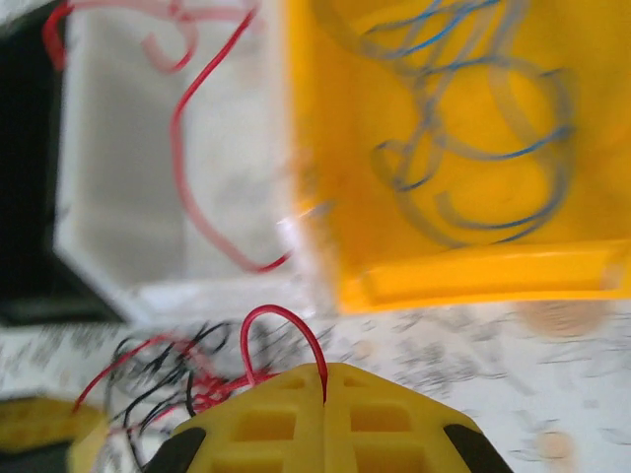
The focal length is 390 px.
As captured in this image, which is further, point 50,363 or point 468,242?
point 50,363

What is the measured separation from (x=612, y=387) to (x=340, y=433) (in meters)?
0.161

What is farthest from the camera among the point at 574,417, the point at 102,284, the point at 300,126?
the point at 102,284

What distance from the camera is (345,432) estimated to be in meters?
0.062

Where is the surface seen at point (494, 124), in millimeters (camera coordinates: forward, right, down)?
(190, 87, -55)

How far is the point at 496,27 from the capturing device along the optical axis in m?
0.197

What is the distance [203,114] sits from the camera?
0.257 metres

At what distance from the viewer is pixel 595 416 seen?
163 mm

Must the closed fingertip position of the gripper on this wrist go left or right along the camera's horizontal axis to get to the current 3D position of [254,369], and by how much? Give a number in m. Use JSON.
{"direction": "left", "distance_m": 0.038}

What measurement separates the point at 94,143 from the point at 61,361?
173mm

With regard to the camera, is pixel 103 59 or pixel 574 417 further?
pixel 103 59

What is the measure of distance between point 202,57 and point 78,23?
0.237 feet

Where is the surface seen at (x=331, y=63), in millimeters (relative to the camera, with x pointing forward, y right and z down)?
(183, 6, -82)

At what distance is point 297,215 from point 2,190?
0.263 meters

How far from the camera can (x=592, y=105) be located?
0.175m

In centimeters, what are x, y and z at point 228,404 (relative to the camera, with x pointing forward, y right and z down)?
(7.1, -1.7, 3.1)

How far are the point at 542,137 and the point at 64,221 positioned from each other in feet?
0.755

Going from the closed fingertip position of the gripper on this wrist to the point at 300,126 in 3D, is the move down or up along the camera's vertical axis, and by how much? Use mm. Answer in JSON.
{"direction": "up", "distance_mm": 77}

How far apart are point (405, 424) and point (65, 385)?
0.956 feet

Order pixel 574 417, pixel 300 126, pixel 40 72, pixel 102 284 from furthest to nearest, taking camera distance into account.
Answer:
pixel 40 72 > pixel 102 284 > pixel 574 417 > pixel 300 126

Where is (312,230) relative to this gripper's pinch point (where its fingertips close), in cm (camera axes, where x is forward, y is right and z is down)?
(4.7, -0.4, -3.8)

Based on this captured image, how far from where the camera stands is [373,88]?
0.703 ft

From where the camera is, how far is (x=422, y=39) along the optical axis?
0.681 feet

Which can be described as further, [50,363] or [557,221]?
[50,363]

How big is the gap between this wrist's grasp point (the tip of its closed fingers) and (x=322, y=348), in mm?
119

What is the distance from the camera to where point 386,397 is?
0.238 ft

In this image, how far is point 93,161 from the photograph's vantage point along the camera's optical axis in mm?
199
